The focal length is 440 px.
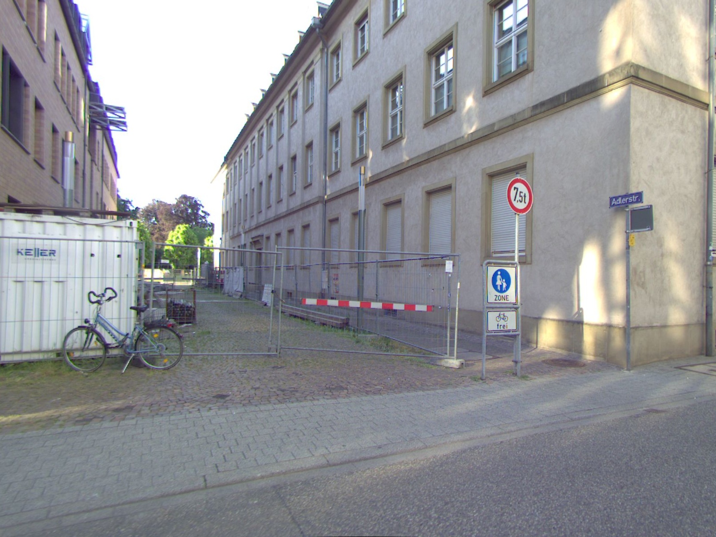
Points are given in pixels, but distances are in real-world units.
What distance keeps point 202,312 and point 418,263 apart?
23.5 ft

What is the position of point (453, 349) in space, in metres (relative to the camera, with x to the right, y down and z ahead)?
(1.90, 1.56, 8.74)

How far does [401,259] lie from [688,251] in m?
7.95

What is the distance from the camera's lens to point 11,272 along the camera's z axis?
7.00m

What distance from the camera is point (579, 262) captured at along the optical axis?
8663 millimetres

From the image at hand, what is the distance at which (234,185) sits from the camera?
42.4m

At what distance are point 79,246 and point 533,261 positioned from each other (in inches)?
348

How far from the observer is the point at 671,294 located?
8.57 meters

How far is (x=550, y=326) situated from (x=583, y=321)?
0.81m

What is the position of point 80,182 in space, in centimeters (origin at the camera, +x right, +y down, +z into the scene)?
(-1701, -505, 2738)

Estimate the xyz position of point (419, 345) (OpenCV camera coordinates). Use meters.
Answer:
(1.30, 1.58, 9.33)

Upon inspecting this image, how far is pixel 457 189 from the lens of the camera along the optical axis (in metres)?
12.1

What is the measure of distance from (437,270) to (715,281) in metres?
6.46

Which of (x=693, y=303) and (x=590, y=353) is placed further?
(x=693, y=303)

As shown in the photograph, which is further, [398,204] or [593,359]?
[398,204]

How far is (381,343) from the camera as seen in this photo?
9.09 m

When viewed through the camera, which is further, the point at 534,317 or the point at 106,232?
the point at 534,317

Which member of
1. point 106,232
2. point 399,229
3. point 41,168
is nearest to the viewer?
point 106,232

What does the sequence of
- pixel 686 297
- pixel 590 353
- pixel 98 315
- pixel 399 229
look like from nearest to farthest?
pixel 98 315, pixel 590 353, pixel 686 297, pixel 399 229

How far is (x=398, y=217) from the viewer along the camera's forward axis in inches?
601

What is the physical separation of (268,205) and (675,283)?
83.3 feet

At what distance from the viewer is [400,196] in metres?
14.9

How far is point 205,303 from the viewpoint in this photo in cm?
1779
